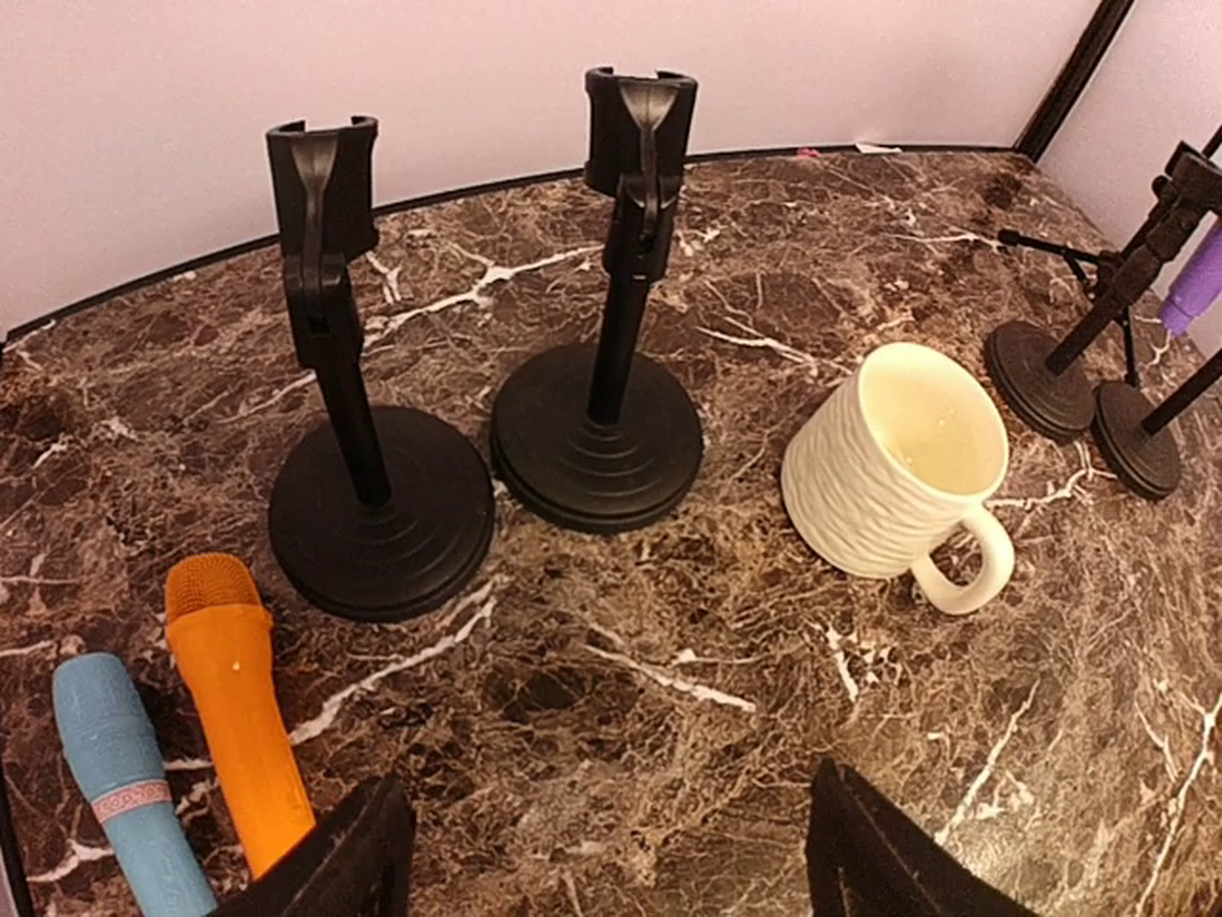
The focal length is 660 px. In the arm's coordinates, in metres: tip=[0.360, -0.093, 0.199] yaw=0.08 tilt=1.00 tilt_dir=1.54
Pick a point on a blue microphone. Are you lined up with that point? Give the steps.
Blue microphone: pixel (107, 736)
Where the gripper would land if lowered vertically: (540, 826)
Offset right in the image ≈ -0.181 m
Offset up in the image ≈ 0.011 m
Image right, in the arm's axes = (cos(yaw), sin(yaw)) = (cos(0.08), sin(0.08)) = (0.997, 0.080)
Image up, in the arm's axes = (-sin(yaw), cos(yaw)) = (-0.080, 0.997)
Move = offset right * image right + offset up * image up = -0.181 * (0.997, 0.080) + 0.011 * (-0.080, 0.997) = (-0.181, -0.004) m
New position = tip + move = (0.360, -0.093) + (-0.181, -0.004) = (0.179, -0.097) m
Length of the move = sqrt((-0.181)^2 + (-0.004)^2) = 0.181 m
Lined up (within 0.02 m)? 0.181 >= 0.02, so no
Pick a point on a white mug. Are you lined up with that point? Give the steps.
White mug: pixel (905, 409)
Where the gripper would land if lowered vertically: (540, 826)
Offset right in the image ≈ 0.188 m
Offset up in the image ≈ 0.195 m
Image right, in the arm's axes = (cos(yaw), sin(yaw)) = (cos(0.08), sin(0.08)) = (0.997, 0.080)
Image up, in the arm's axes = (-sin(yaw), cos(yaw)) = (-0.080, 0.997)
Move = offset right * image right + offset up * image up = 0.188 * (0.997, 0.080) + 0.195 * (-0.080, 0.997) = (0.172, 0.209) m
New position = tip + move = (0.360, -0.093) + (0.172, 0.209) = (0.532, 0.116) m
Length of the move = sqrt(0.172^2 + 0.209^2) = 0.271 m
Lined up (within 0.02 m)? 0.271 >= 0.02, so no
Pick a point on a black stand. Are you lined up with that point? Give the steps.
Black stand: pixel (379, 549)
Where the gripper would land if lowered vertically: (540, 826)
Offset right in the image ≈ -0.076 m
Offset up in the image ≈ 0.116 m
Image right, in the arm's axes = (cos(yaw), sin(yaw)) = (cos(0.08), sin(0.08)) = (0.997, 0.080)
Image up, in the arm's axes = (-sin(yaw), cos(yaw)) = (-0.080, 0.997)
Move = offset right * image right + offset up * image up = -0.076 * (0.997, 0.080) + 0.116 * (-0.080, 0.997) = (-0.085, 0.110) m
New position = tip + move = (0.360, -0.093) + (-0.085, 0.110) = (0.275, 0.017) m
Length of the move = sqrt((-0.085)^2 + 0.110^2) = 0.139 m
Lined up (within 0.02 m)? 0.139 >= 0.02, so no
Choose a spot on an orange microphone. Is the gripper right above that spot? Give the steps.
Orange microphone: pixel (218, 621)
Where the gripper would land if lowered vertically: (540, 826)
Offset right in the image ≈ -0.134 m
Offset up in the image ≈ 0.067 m
Image right, in the arm's axes = (cos(yaw), sin(yaw)) = (cos(0.08), sin(0.08)) = (0.997, 0.080)
Image up, in the arm's axes = (-sin(yaw), cos(yaw)) = (-0.080, 0.997)
Move = offset right * image right + offset up * image up = -0.134 * (0.997, 0.080) + 0.067 * (-0.080, 0.997) = (-0.139, 0.056) m
New position = tip + move = (0.360, -0.093) + (-0.139, 0.056) = (0.221, -0.037) m
Length of the move = sqrt((-0.139)^2 + 0.056^2) = 0.150 m
Lined up (within 0.02 m)? 0.150 >= 0.02, so no
